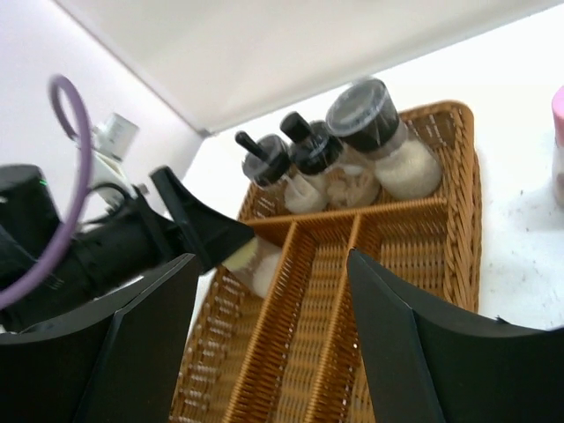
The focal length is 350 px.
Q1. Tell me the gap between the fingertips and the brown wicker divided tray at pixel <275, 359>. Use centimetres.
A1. about 24.6 centimetres

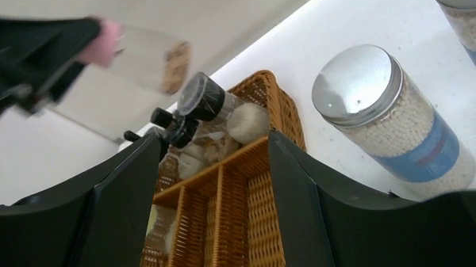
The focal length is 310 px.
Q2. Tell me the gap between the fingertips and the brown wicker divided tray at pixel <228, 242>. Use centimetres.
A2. about 25.5 centimetres

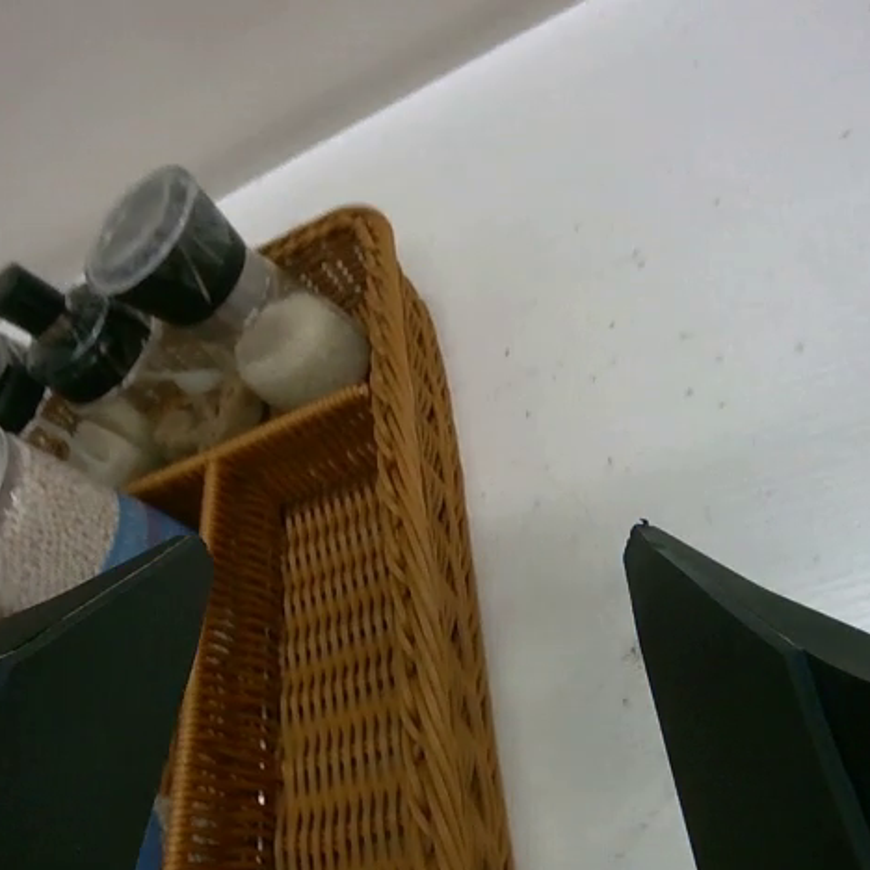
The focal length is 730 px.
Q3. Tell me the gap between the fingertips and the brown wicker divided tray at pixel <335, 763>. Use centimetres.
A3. about 17.8 centimetres

